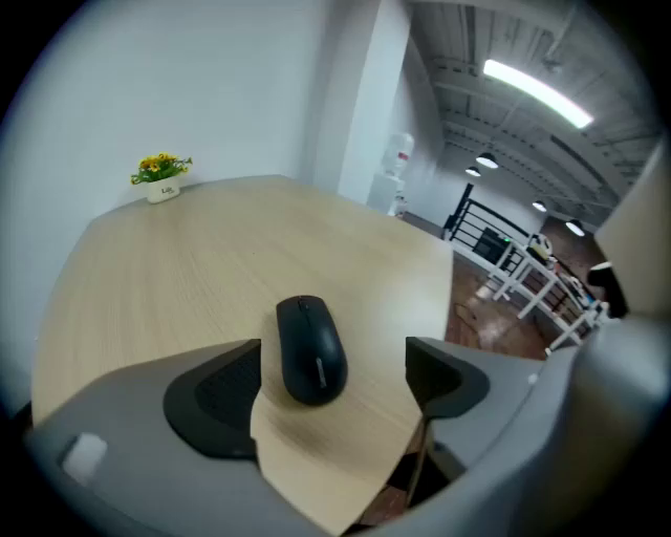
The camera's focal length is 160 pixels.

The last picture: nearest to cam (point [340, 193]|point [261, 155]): Point [261, 155]
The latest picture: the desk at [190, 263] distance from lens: 205 millimetres
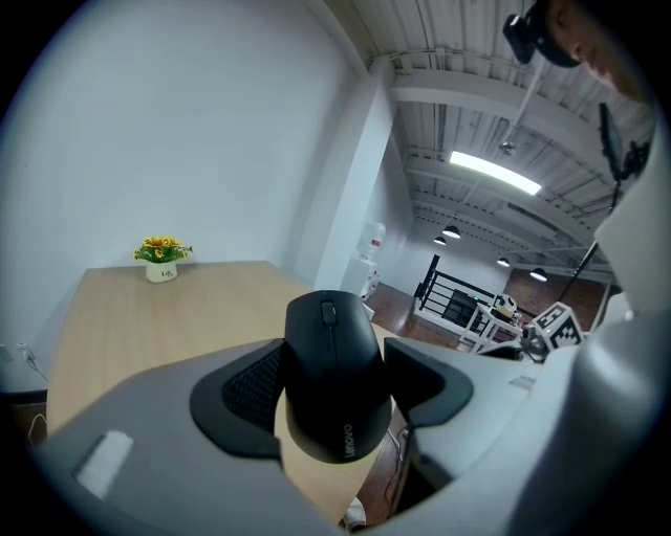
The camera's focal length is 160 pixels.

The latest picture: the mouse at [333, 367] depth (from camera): 92 millimetres
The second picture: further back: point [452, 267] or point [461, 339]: Point [452, 267]
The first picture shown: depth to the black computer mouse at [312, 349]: 120 millimetres
